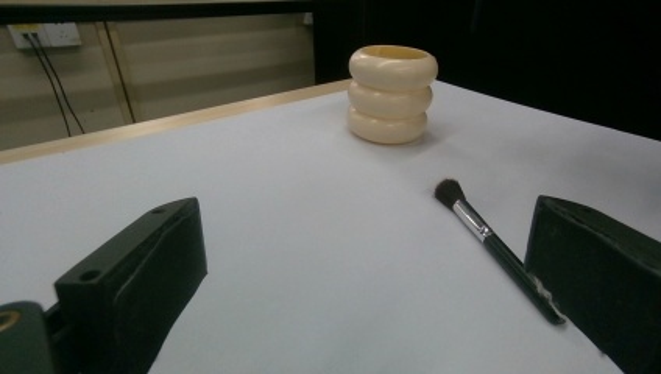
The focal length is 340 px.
Query: Suppose a robot must pull the brush at pixel (448, 194), not push it, so it ends up further off-centre in the image. Which side of the brush at pixel (448, 194) should the gripper hold, right or left?
Result: right
Query: Suppose two grippers wait at opposite side edges of the image. Which one, right or left, has the longer reach to the brush at pixel (448, 194)?
Result: left
